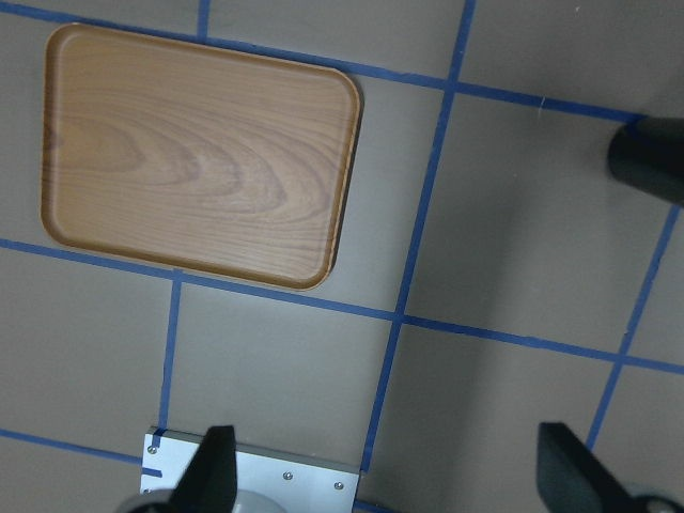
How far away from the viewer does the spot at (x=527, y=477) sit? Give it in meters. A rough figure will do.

0.57

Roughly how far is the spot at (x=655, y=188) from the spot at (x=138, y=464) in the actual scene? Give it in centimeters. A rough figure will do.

62

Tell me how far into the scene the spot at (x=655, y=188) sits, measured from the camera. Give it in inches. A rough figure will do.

16

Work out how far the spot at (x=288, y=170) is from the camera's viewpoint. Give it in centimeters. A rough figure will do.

49

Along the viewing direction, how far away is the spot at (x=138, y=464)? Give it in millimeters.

592

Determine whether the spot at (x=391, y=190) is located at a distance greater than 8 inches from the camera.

yes

